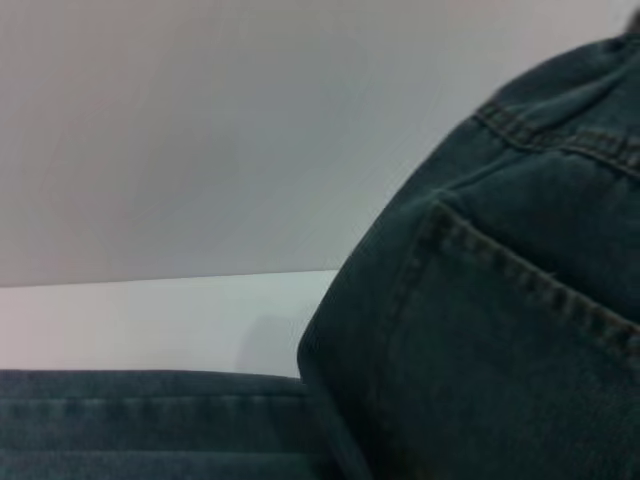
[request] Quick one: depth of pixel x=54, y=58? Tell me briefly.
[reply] Roughly 26.9 centimeters.
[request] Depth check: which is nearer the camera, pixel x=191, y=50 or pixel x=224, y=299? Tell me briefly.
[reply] Closer: pixel x=191, y=50
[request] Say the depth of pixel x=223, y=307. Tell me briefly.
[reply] Depth: 38.5 centimeters.
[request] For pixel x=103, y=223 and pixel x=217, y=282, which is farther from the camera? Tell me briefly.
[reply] Pixel x=217, y=282 lies farther out.
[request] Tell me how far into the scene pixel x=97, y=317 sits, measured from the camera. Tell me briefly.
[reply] I'd say 33.9 centimeters.
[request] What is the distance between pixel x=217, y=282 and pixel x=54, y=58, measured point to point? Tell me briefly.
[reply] Roughly 17.9 centimeters.
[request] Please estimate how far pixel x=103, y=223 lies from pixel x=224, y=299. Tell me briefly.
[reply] It's about 9.3 centimeters.
